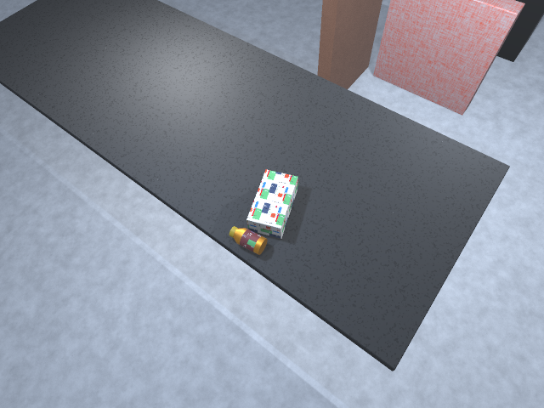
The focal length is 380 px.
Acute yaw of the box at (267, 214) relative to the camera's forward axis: 22°
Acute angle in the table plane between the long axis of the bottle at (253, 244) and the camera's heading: 56°
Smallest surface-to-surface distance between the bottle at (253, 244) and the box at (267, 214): 0.009 meters
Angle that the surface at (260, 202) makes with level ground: 0°
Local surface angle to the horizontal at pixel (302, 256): 0°
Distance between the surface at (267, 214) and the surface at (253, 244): 0.087 meters
